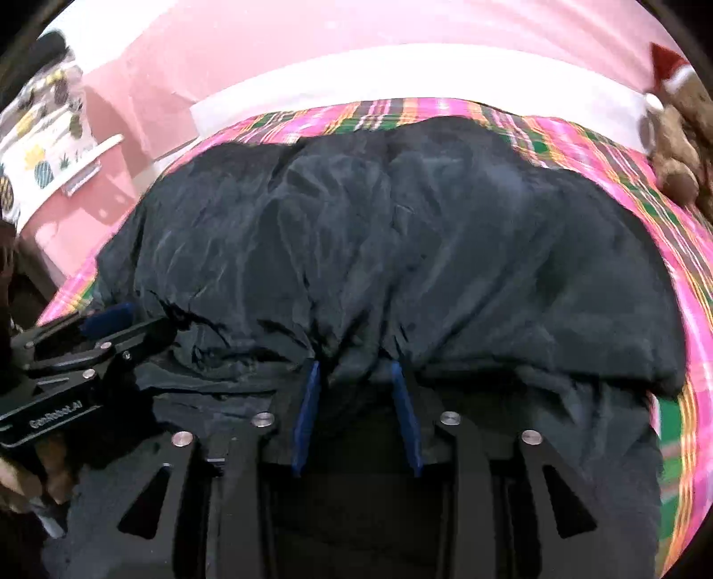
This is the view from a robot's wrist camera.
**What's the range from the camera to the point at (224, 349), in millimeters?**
Its depth is about 124 millimeters.

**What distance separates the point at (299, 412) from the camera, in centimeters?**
About 7.8 centimeters from the camera.

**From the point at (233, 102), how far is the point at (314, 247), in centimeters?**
Close to 85.0 centimeters.

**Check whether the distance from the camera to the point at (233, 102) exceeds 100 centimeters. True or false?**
False

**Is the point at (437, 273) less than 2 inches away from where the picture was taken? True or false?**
False

